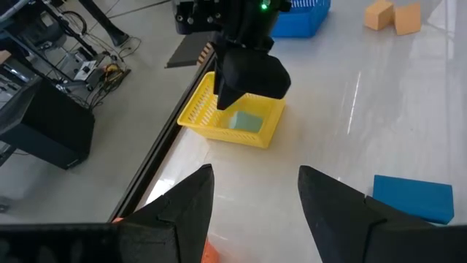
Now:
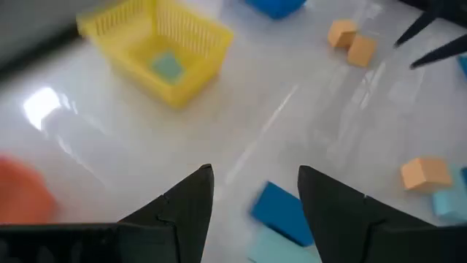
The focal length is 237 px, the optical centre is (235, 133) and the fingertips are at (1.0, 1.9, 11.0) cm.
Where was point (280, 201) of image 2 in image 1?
[399, 188]
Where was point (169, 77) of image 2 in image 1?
[252, 127]
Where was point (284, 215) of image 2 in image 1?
[409, 200]
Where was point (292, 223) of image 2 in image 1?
[423, 205]
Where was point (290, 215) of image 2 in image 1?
[418, 198]
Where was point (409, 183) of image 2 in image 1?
out of view
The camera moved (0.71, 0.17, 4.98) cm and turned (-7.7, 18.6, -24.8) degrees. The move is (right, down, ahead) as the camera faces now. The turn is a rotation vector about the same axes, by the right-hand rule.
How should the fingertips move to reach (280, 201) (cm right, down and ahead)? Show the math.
In image 1: (399, 188)
Lens distortion: small, but the point shifts too little to triangulate reliably
Estimated depth ≈ 21.9 cm
Right of the camera = (x - centre x) * depth / focal length = (280 - 235) * 21.9 / 237 = 4.2 cm
Down from the camera = (y - centre y) * depth / focal length = (201 - 133) * 21.9 / 237 = 6.3 cm
From the fingertips = (right, down, depth) - fingertips = (4.2, 6.3, 21.9) - (1.0, 1.9, 11.0) = (3.2, 4.4, 10.9) cm
Would closing now pinch that exact spot? no
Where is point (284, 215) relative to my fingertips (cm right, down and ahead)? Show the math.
In image 1: (409, 200)
Lens distortion: small
Without the rotation = (409, 200) rotated by (7.7, -18.6, 24.8) degrees = (280, 201)
Disparity in y = 201 - 215 = -14 px
Pixels from centre = 201 - 133 = 68 px
Depth = (focal length * move down - pixels from centre * move ahead) / disparity = (237 * 0.17 - 68 * 4.98) / (-14) = (40.29 - 338.64) / (-14) = -298.35 / (-14) = 21.3 cm
Right of the camera = (x - centre x) * depth / focal length = (284 - 235) * 21.3 / 237 = 4.4 cm
Down from the camera = (y - centre y) * depth / focal length = (215 - 133) * 21.3 / 237 = 7.4 cm
From the fingertips = (right, down, depth) - fingertips = (4.4, 7.4, 21.3) - (1.0, 1.9, 11.0) = (3.4, 5.5, 10.3) cm
Would closing now pinch that exact spot? no
